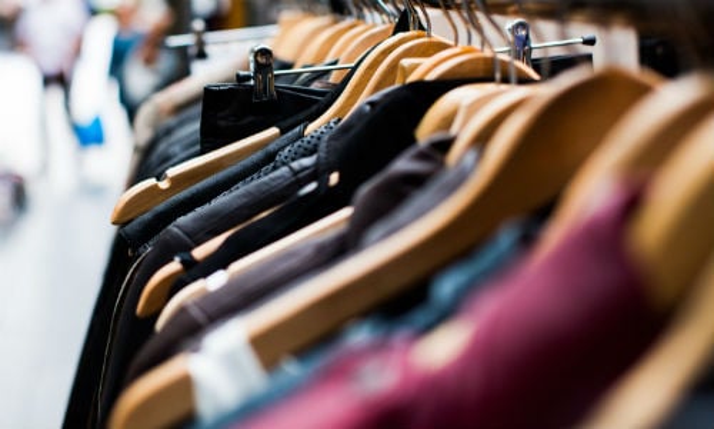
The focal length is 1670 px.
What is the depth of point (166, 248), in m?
0.771
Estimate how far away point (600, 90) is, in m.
0.610
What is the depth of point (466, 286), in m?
0.556
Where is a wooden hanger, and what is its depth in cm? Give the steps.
Pixel: (453, 222)
Edge pixels: (259, 356), (639, 79)
Size in the image = √((639 − 259)² + (356 − 79)²) = 470 px
Actual size ≈ 17.0 cm
Depth = focal length × actual size / size in the image = 1670 × 17.0 / 470 = 60.4 cm
